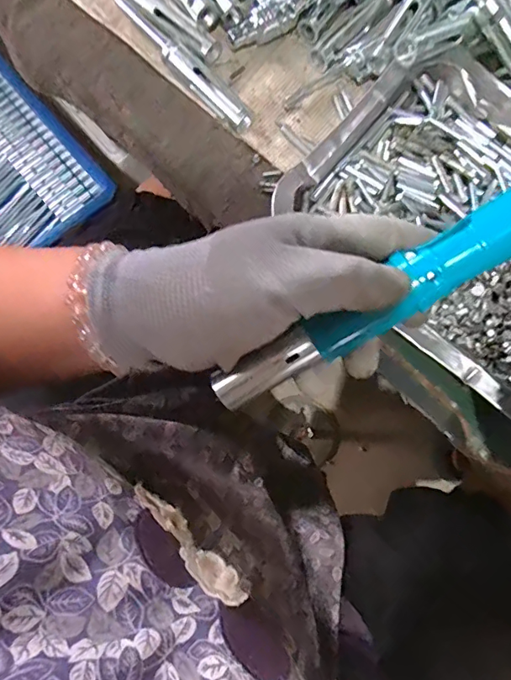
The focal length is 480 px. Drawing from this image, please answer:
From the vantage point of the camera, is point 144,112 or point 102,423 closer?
point 144,112

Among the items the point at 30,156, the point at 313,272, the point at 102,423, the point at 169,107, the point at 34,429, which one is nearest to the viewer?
the point at 313,272

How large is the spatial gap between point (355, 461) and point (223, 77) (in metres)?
0.686

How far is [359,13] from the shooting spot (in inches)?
13.66

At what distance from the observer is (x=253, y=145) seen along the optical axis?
0.332 meters

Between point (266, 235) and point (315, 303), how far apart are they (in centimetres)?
3.6

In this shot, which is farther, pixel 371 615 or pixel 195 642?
pixel 371 615

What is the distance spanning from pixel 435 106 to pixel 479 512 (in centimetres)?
32.7

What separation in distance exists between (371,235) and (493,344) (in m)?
0.130

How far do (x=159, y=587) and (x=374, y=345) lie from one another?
0.500ft

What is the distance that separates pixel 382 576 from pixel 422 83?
1.281 ft

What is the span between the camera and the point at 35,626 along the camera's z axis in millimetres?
174

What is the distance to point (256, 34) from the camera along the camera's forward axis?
342 millimetres

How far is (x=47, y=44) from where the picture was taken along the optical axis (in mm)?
354

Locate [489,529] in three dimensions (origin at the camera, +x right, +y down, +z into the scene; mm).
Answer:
(197, 159, 402)

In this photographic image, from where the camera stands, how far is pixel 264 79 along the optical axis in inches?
13.54

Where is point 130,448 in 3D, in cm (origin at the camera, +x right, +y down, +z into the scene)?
(-9.7, 8.4, 37.1)

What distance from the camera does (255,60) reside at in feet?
1.137

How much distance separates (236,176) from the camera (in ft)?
1.100

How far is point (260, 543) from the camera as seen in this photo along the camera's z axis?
358mm

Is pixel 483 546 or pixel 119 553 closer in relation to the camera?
pixel 119 553

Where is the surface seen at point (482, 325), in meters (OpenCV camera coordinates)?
(0.145, -0.009, 0.306)

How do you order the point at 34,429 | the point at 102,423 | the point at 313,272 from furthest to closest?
the point at 102,423
the point at 34,429
the point at 313,272
